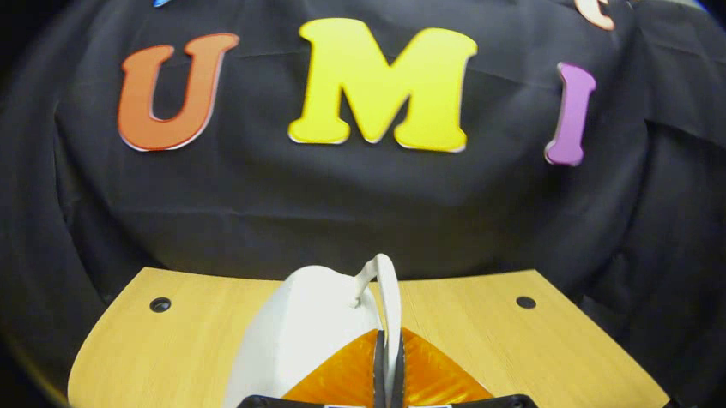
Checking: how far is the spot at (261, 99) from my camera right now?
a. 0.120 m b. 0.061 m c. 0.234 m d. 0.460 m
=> d
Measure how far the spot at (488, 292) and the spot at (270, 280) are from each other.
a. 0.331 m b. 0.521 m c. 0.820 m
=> b
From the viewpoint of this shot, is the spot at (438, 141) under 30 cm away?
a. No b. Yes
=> a
